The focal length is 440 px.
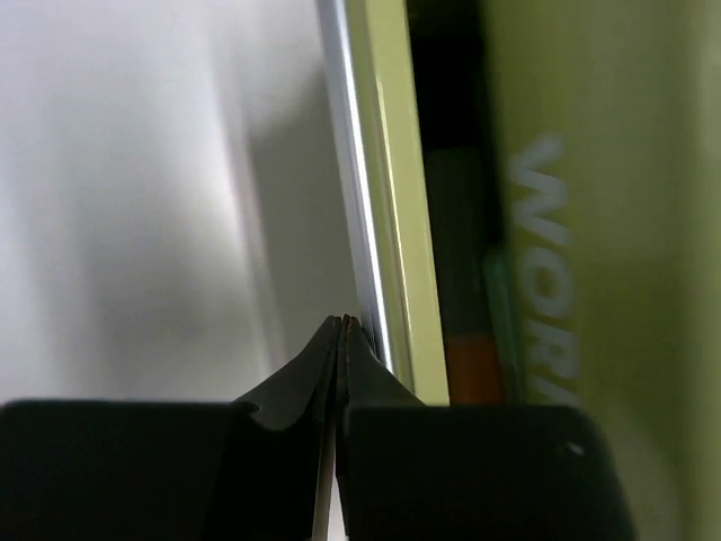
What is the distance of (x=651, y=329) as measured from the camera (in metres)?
0.084

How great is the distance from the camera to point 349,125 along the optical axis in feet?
0.357

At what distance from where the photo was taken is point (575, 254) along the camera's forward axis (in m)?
0.099

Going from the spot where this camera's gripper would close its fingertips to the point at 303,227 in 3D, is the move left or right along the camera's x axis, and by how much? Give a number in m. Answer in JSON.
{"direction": "left", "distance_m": 0.026}

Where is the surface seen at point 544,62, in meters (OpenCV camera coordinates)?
(0.040, -0.047, 0.095)

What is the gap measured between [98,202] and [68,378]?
3.60 inches

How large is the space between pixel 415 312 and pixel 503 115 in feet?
0.181

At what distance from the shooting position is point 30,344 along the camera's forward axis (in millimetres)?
218

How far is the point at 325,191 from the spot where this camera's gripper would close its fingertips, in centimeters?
12.1

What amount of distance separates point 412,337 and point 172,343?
17.1cm

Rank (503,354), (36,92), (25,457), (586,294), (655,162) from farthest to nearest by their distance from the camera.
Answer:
(36,92) > (503,354) > (586,294) > (655,162) > (25,457)

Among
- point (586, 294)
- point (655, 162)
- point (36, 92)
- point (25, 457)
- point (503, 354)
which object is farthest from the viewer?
point (36, 92)

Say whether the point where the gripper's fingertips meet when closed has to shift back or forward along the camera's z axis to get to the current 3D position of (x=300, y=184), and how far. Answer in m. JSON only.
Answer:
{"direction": "forward", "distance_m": 0.097}

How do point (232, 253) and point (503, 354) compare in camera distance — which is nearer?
point (503, 354)

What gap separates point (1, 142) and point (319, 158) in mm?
151

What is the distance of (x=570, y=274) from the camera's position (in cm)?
10.1

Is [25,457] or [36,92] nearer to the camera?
[25,457]

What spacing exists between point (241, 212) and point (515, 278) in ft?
0.534

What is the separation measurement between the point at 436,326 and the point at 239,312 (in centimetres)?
15.7

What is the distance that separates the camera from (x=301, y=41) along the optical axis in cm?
23.6

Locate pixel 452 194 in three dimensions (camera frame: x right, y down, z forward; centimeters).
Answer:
(3.3, -3.0, 16.0)

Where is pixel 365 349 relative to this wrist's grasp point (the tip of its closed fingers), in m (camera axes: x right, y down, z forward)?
(0.007, 0.002, -0.038)

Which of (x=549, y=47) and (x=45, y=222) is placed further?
(x=45, y=222)

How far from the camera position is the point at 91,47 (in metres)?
0.209

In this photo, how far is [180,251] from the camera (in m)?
0.232

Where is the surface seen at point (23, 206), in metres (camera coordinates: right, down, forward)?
(-0.162, -0.034, 0.209)

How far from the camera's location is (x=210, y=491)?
1.25 inches
